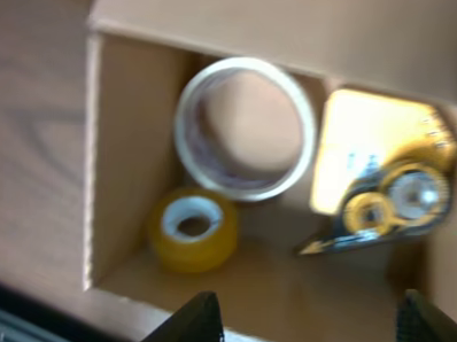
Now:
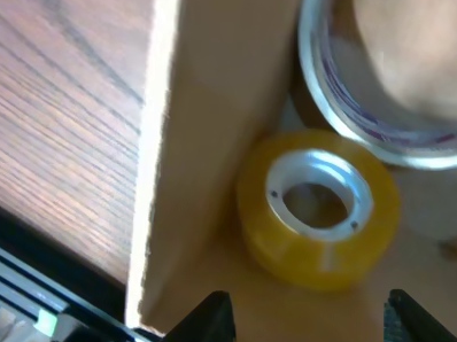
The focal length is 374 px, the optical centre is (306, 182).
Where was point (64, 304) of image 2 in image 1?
out of view
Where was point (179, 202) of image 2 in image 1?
[108, 237]
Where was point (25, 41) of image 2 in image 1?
[25, 171]
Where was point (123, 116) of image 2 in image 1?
hidden
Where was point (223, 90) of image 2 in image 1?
[124, 184]
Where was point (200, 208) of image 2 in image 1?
[123, 242]
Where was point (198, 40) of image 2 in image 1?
[104, 168]
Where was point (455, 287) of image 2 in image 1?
[293, 273]
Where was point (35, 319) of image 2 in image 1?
out of view
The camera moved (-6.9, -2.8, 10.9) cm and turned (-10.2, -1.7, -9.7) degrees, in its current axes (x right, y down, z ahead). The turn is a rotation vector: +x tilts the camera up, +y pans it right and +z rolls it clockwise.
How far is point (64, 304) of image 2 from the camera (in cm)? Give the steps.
Same point in image 1: out of view, so can't triangulate
Estimated depth ~ 24.0 cm
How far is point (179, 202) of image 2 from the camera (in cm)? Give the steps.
Same point in image 1: (108, 237)
Lens distortion: small
Corrected for the turn = (108, 237) rotated by (10.2, 1.7, 9.7) degrees = (122, 137)
Parallax in y = 137 - 202 = -65 px
Pixels from centre = 137 - 182 = -45 px
Depth = (focal length * move down - pixels from centre * move ahead) / parallax = (374 * (-2.8) - (-45) * 10.9) / (-65) = (-1047.2 - (-490.5)) / (-65) = -556.7 / (-65) = 8.6 cm
